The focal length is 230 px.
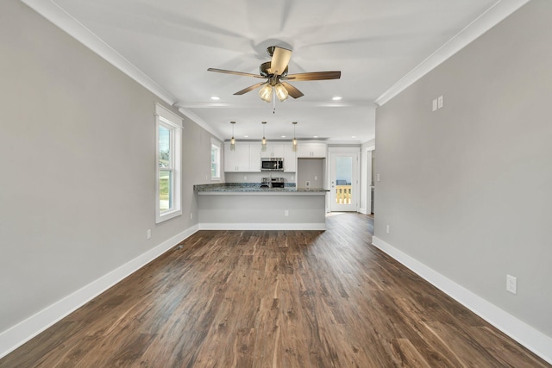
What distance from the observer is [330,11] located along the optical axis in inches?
70.5

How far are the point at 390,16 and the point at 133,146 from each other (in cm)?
294

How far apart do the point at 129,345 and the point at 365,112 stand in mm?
4638

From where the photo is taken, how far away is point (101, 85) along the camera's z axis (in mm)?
2248

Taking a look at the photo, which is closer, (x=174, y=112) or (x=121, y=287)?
(x=121, y=287)

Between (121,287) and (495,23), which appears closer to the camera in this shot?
(495,23)

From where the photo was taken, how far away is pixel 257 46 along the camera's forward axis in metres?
2.25

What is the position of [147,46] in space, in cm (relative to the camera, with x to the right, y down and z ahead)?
(-128, -137, 227)

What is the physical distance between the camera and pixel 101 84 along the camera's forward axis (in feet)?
7.38

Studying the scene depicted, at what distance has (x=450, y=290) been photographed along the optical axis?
2.21 m

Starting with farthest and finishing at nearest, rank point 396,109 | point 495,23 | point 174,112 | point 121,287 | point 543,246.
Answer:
point 174,112 > point 396,109 > point 121,287 > point 495,23 > point 543,246

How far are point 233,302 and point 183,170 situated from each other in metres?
2.81

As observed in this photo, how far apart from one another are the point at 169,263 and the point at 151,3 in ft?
9.21

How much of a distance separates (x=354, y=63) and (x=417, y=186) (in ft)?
5.34

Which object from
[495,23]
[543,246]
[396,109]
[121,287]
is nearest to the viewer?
[543,246]

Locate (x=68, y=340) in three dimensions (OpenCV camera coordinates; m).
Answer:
(-1.44, 1.09, 1.59)

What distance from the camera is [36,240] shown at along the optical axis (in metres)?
1.66

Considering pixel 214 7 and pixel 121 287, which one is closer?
pixel 214 7

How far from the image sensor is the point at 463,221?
208cm

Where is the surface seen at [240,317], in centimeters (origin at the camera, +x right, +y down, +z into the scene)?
(-29, 109, 186)

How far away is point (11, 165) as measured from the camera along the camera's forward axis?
1.49m

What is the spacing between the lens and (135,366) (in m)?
1.37

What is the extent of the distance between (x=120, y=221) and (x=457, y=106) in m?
3.65
